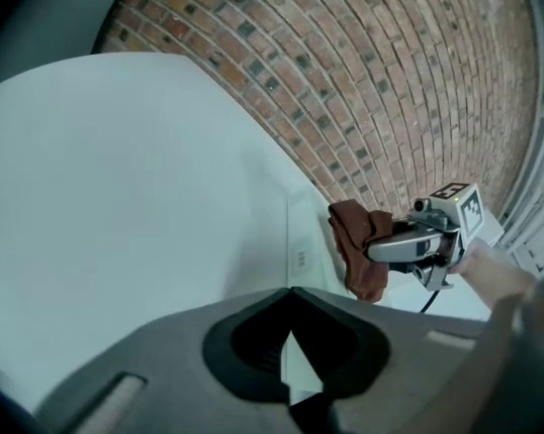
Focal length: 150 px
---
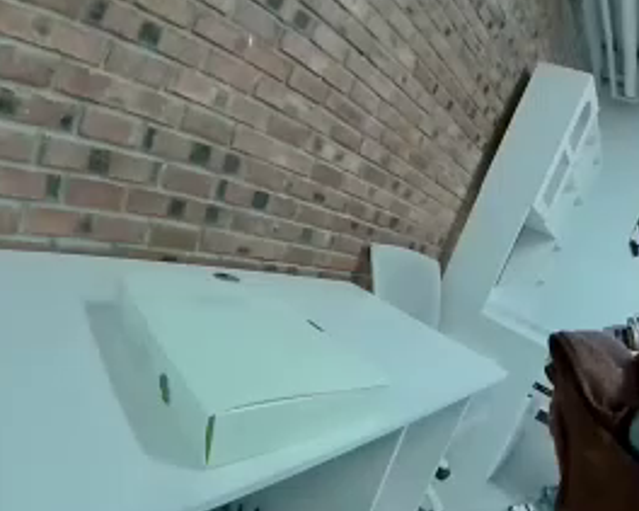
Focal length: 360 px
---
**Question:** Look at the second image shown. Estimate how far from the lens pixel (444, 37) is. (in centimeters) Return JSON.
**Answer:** {"result_cm": 112.7}

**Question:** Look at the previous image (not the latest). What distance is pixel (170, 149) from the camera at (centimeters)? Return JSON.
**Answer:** {"result_cm": 16.1}

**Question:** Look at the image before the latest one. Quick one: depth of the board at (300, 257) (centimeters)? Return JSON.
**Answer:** {"result_cm": 21.3}

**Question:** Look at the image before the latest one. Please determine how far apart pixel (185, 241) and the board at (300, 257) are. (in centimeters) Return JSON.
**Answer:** {"result_cm": 14.9}

